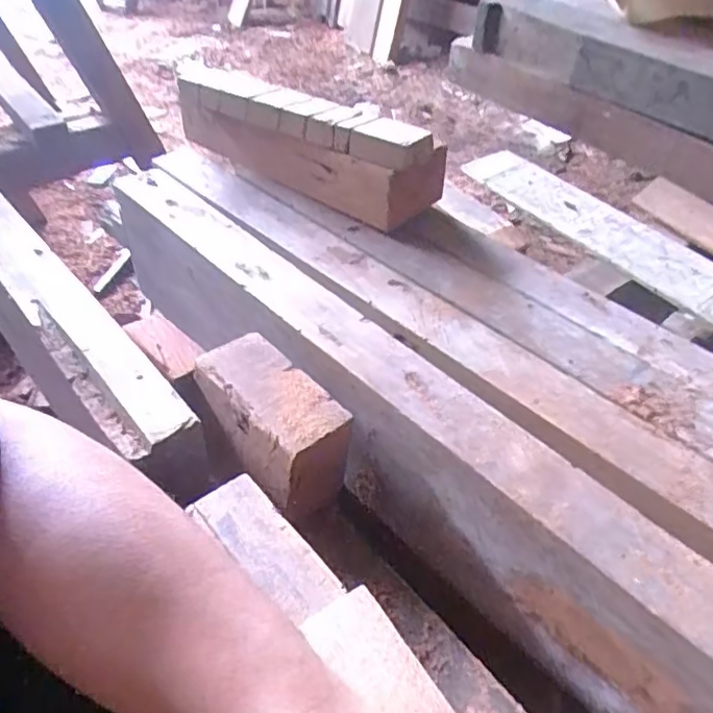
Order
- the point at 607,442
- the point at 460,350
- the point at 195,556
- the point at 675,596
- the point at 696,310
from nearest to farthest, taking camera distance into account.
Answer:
1. the point at 195,556
2. the point at 675,596
3. the point at 607,442
4. the point at 460,350
5. the point at 696,310

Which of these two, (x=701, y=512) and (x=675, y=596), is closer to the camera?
(x=675, y=596)

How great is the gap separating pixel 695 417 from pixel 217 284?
39.2 cm

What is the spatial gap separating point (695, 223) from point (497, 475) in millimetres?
729

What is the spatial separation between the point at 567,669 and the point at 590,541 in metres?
0.124

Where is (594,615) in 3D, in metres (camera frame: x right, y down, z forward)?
(0.142, 0.154, 0.371)

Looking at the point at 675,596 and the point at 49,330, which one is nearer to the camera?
the point at 675,596

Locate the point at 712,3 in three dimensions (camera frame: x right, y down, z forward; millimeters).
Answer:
(604, -598, 1058)

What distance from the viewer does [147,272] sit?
0.662m

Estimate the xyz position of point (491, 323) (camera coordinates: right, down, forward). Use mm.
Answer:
(107, -26, 497)

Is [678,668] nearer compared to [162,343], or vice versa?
[678,668]

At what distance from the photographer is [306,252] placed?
1.820ft

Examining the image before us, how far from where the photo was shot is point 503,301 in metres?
0.518

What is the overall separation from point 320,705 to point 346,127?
466 millimetres

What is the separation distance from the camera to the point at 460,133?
1773 millimetres

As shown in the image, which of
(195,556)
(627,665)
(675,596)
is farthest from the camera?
(627,665)

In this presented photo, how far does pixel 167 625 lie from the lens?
0.224m

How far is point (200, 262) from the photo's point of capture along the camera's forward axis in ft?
1.838

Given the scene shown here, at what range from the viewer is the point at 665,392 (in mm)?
446

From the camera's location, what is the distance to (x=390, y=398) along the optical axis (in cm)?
42.9

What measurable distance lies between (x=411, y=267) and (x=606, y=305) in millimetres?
168

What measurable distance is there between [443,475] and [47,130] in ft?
3.295

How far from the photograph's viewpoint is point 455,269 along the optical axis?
558 mm
